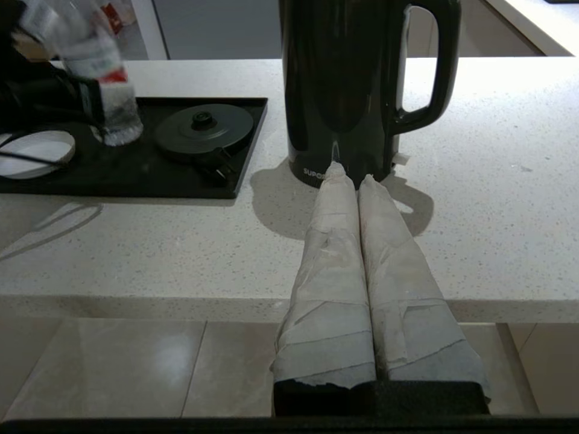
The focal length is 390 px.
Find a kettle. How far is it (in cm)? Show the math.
Pixel: (345, 91)
Edges: (284, 93), (452, 93)
Size in pixels = 452 - 284 = 168 px
Actual size: about 17.4 cm
Distance = focal length * actual size / size in pixels = 390 * 17.4 / 168 = 40.4 cm
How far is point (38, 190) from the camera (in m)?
0.470
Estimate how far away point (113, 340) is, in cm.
124.2
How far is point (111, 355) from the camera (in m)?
1.208
